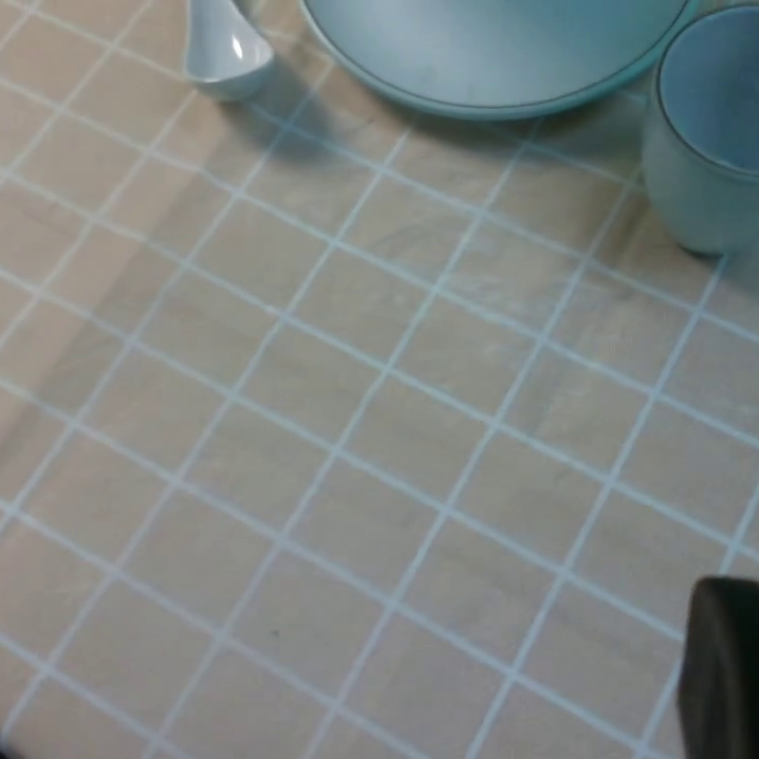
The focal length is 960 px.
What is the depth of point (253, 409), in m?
0.372
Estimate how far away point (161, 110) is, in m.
0.426
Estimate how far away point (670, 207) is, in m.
0.356
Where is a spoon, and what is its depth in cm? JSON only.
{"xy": [227, 57], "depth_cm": 43.0}
